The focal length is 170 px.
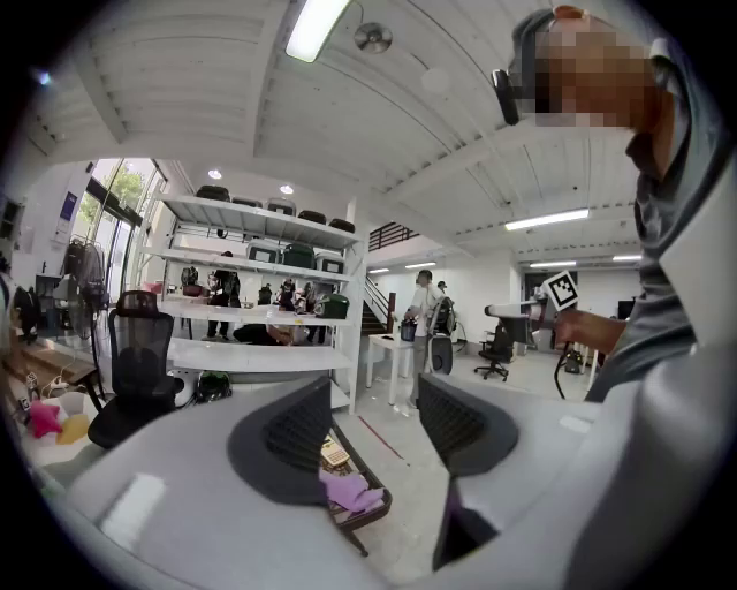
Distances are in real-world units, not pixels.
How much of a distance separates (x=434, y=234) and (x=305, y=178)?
259.7cm

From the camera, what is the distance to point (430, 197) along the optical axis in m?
2.501

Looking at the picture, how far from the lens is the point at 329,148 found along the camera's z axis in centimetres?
163.6

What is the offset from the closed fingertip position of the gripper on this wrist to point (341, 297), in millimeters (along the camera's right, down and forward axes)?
(-298, -10, 1593)

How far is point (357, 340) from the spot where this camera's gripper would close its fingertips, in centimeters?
165.6

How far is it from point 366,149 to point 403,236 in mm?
3838

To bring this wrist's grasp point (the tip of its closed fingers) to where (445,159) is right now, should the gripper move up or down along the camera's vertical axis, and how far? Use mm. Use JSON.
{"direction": "up", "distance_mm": 1596}

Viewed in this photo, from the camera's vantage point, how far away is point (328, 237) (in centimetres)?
175.8

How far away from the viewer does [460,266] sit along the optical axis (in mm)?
4774

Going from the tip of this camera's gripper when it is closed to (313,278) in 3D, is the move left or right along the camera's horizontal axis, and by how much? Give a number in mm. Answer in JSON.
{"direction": "left", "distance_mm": 662}

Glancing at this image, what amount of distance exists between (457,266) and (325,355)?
15.052 feet

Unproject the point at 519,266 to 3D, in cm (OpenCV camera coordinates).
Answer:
(496.4, -89.2, 468.5)

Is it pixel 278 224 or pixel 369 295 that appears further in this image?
pixel 369 295

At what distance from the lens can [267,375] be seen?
5.706 feet

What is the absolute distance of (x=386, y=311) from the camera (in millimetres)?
5800

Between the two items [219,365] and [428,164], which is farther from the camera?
[428,164]

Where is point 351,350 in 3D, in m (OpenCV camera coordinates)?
(-0.196, 0.597, 1.741)

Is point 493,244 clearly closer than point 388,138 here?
No

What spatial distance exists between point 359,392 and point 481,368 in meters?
2.429

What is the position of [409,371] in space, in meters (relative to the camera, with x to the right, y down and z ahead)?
(0.680, 1.375, 2.854)

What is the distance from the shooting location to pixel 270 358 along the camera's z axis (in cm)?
140.1

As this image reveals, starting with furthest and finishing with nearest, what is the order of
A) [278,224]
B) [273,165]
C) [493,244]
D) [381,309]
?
[381,309] > [493,244] > [273,165] > [278,224]

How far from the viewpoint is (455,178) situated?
194.0cm

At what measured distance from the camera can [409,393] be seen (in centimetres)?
217.8

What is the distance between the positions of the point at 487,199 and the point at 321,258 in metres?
2.661

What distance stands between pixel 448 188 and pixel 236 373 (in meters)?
3.663

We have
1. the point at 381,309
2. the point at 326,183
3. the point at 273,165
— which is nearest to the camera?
the point at 273,165
